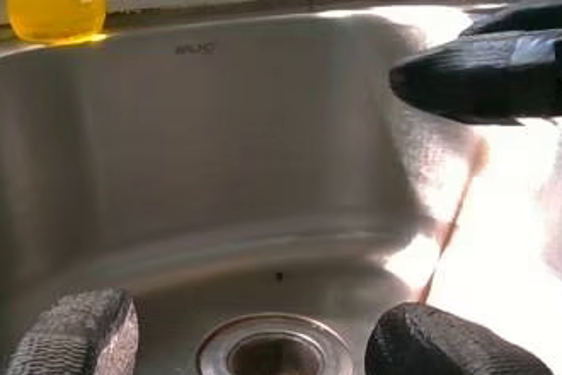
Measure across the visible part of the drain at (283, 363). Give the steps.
Actual size ≈ 10.6 cm
Opposite edges: (198, 363), (351, 363)
Apparent size = 351 - 198 = 153 px
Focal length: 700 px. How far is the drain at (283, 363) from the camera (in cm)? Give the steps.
Distance from the camera = focal length × actual size / apparent size = 700 × 10.6 / 153 = 48.5 cm
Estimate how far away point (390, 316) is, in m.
0.100
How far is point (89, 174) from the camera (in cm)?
51.1
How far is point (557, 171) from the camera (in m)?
0.467
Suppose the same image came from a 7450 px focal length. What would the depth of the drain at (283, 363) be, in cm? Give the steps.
Distance from the camera = focal length × actual size / apparent size = 7450 × 10.6 / 153 = 516.1 cm
